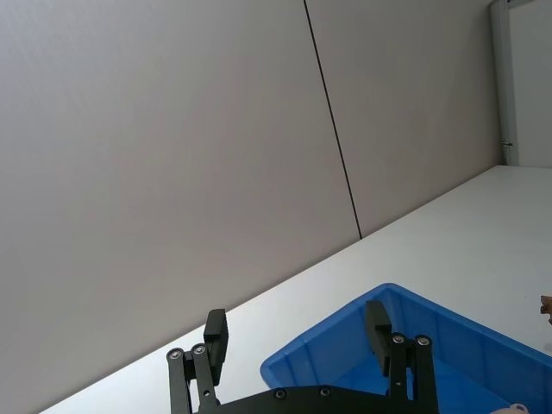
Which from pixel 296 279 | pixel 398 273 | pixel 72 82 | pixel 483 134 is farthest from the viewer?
pixel 483 134

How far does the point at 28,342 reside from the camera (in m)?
0.413

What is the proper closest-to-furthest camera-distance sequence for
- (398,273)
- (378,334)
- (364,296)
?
(378,334) → (364,296) → (398,273)

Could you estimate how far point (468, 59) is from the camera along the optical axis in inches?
27.31

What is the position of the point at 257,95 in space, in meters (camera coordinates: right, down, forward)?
(-0.030, -0.161, 0.512)

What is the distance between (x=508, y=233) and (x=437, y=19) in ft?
1.364

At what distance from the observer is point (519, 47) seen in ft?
2.173

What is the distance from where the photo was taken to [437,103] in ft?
2.228

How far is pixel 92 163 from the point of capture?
422mm

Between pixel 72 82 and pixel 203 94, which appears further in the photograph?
pixel 203 94

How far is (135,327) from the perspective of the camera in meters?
0.474

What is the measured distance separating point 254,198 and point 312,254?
0.155 m

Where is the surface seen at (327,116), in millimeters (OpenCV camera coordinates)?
(84, -145, 574)

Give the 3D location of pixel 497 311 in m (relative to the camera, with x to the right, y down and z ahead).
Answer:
(0.255, 0.127, 0.390)

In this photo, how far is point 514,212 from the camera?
23.23 inches

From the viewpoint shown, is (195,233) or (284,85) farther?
(284,85)

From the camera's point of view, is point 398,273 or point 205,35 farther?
point 398,273

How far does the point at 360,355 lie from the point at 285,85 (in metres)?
0.393

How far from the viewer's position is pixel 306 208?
582 millimetres

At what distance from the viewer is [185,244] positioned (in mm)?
491

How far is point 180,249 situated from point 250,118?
0.719ft

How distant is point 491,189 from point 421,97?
24.0cm

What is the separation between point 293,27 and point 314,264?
1.290 ft
